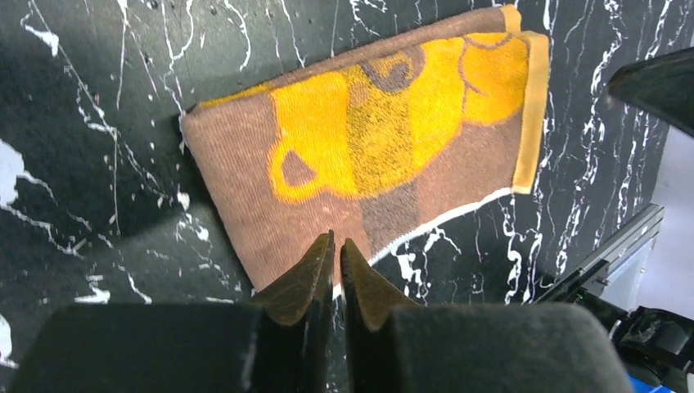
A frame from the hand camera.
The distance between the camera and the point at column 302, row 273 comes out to 10.2 cm.
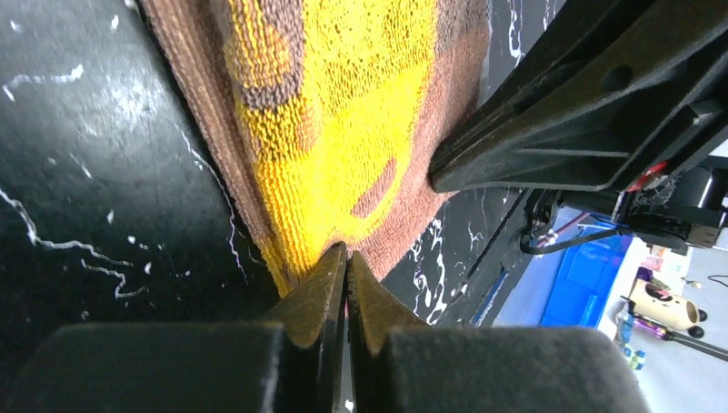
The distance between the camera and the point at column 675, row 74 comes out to 13.3 cm.
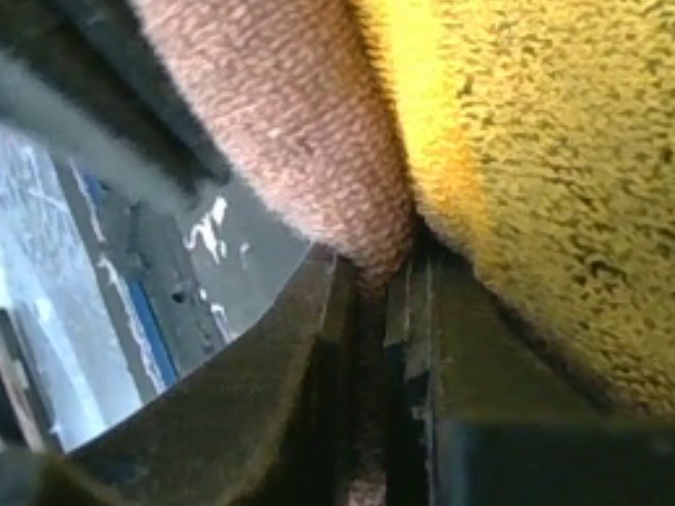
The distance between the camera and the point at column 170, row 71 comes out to 13.1 cm.
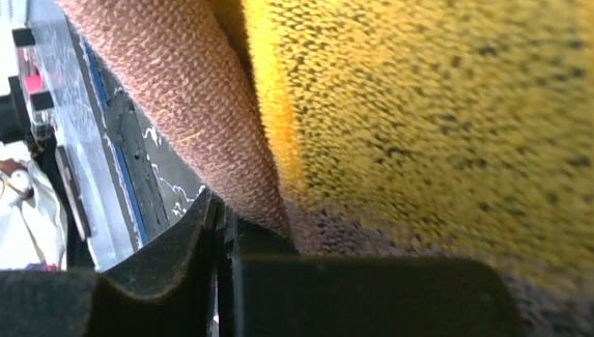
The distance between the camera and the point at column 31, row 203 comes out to 88.9 cm.
